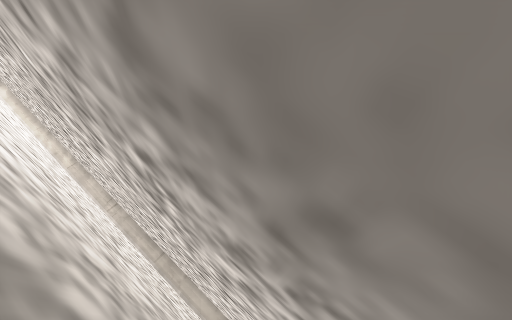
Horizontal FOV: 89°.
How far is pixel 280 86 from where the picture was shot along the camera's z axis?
0.087 metres

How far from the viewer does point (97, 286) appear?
27.3 cm

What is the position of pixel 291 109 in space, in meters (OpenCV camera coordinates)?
(0.012, -0.018, 0.091)

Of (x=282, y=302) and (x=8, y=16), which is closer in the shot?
(x=282, y=302)

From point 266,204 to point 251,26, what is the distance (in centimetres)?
10.2

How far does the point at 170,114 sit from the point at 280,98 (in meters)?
0.101

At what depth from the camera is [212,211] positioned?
0.822ft

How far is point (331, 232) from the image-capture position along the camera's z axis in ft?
0.409

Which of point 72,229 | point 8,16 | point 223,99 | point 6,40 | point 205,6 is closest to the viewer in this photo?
point 205,6

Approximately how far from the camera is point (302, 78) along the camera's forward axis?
0.259ft

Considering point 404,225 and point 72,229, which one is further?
point 72,229

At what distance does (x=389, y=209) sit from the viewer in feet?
0.292

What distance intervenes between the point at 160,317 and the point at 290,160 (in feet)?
1.553

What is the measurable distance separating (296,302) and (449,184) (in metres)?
0.227

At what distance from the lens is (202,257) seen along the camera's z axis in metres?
0.542

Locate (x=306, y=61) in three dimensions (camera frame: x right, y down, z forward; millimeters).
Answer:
(14, -28, 74)

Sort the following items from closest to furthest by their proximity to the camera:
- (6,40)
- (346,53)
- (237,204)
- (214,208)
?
(346,53) → (237,204) → (214,208) → (6,40)

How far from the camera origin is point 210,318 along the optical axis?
5.858ft

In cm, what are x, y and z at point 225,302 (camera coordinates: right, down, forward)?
(-10.9, 50.9, 92.7)

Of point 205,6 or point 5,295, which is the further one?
point 5,295

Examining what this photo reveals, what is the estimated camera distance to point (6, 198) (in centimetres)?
24.8

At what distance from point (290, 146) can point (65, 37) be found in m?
0.228

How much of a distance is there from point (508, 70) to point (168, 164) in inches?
9.57
